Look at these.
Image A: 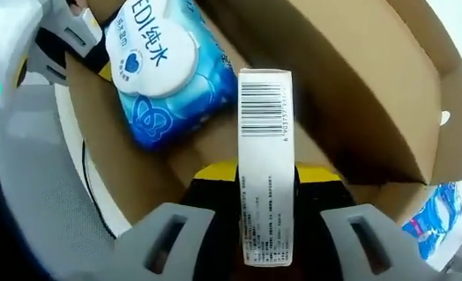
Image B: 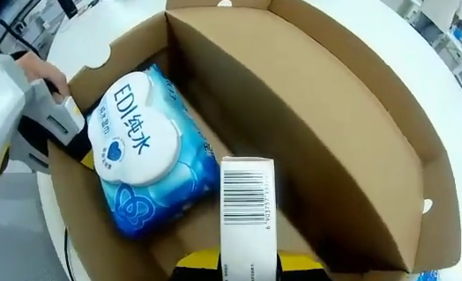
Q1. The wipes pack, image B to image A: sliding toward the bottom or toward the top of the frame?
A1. Toward the top.

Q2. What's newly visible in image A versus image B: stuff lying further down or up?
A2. Down.

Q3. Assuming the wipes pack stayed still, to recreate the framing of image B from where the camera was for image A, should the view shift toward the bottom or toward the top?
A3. Toward the top.

